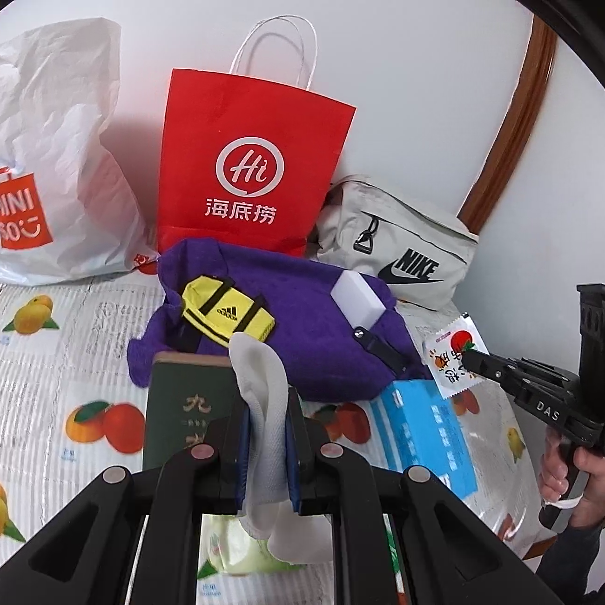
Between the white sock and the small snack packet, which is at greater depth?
the small snack packet
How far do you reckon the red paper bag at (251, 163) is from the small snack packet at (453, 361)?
0.316 metres
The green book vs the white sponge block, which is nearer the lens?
the green book
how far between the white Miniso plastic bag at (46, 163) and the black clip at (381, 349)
0.457 metres
